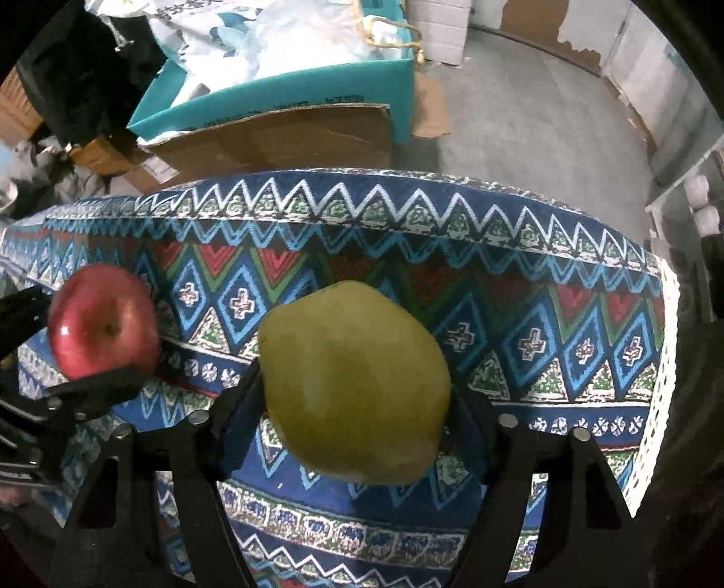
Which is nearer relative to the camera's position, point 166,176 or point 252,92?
point 252,92

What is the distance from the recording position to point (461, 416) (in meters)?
0.079

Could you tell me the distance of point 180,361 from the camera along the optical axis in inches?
5.42

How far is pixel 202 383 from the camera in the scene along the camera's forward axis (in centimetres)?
13.4

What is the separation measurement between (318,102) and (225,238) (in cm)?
19.2

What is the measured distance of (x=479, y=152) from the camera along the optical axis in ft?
1.777

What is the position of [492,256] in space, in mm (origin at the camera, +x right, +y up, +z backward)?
(62, 16, -110)

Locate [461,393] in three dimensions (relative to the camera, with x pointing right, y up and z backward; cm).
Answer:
(3.7, -3.4, -8.4)

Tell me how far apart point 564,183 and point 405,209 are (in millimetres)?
681

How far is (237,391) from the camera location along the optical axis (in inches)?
3.32

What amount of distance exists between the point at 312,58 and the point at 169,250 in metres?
0.235

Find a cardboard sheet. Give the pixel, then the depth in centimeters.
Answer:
(281, 140), 28.5 centimeters

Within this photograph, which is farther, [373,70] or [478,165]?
[478,165]

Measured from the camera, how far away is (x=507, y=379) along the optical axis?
0.109 m

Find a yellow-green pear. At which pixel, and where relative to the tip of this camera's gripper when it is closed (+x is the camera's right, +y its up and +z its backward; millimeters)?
[353, 385], offset (0, 12, 57)

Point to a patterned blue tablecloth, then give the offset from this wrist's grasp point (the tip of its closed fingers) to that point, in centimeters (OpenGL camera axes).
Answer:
(497, 253), offset (6.4, 5.4, 2.0)

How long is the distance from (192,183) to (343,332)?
132 mm

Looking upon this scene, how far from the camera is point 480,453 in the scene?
0.207 feet

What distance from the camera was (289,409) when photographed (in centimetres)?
7.7

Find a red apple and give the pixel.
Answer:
(104,321)

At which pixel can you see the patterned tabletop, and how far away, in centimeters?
(520, 271), 10.7 centimeters

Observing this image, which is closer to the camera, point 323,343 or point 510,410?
point 323,343
